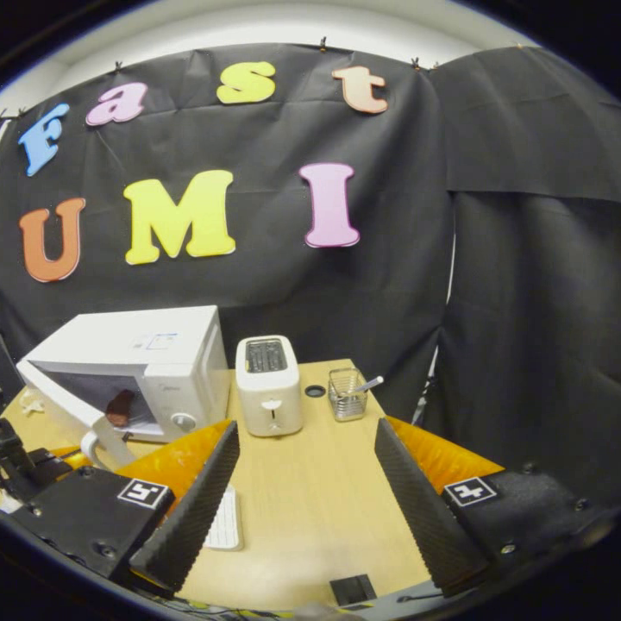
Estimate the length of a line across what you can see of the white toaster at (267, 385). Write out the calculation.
Actual span ≈ 11.8 cm
Edge pixels: (238, 389), (299, 382)
Apparent span = √((299 − 238)² + (389 − 382)²) = 61 px
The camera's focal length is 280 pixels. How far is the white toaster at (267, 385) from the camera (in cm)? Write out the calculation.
Distance = focal length × actual span / apparent span = 280 × 11.8 / 61 = 54.2 cm
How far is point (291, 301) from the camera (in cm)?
87.8
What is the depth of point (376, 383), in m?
0.54
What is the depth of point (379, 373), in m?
1.01
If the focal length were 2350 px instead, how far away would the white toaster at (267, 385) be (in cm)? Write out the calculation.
Distance = focal length × actual span / apparent span = 2350 × 11.8 / 61 = 454.6 cm
